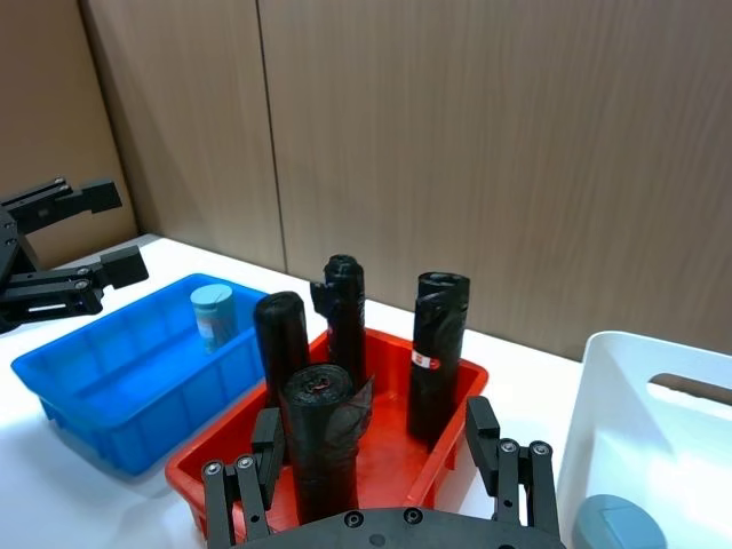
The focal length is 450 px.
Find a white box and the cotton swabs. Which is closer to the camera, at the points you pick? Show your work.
White box: pixel (628, 395), depth ~ 41.1 cm
Cotton swabs: pixel (212, 317), depth ~ 52.8 cm
Depths: 41.1 < 52.8
Answer: white box
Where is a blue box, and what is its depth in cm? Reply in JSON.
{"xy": [101, 390], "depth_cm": 50.8}
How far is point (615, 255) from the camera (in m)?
0.477
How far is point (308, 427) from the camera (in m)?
0.262
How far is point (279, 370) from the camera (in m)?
0.366
